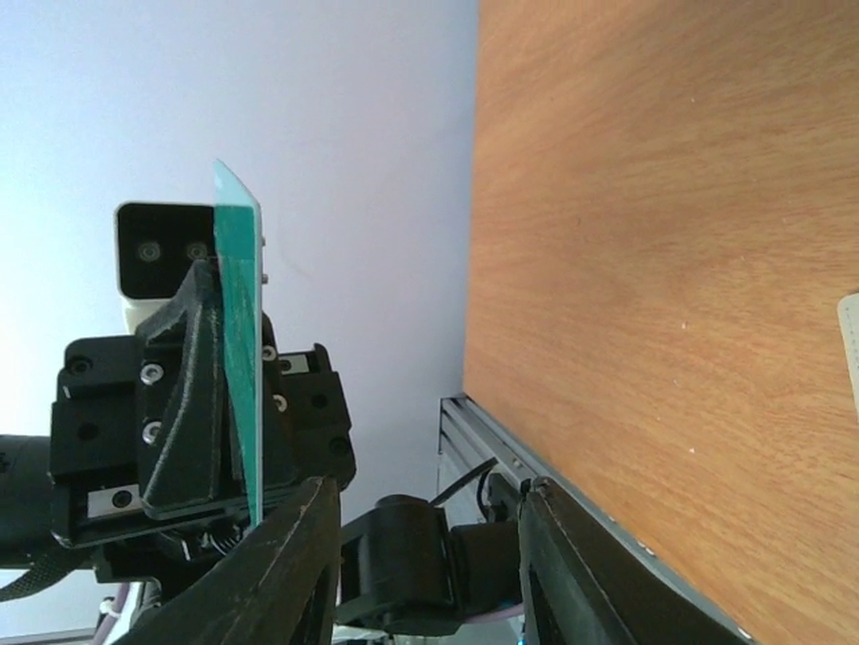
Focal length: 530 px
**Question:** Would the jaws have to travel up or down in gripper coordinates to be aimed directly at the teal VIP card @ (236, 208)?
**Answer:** Up.

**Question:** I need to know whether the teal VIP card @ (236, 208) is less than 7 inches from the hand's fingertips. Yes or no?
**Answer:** Yes.

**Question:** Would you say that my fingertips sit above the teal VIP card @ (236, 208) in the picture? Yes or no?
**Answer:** No.

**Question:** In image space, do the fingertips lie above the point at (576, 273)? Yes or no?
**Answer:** No.

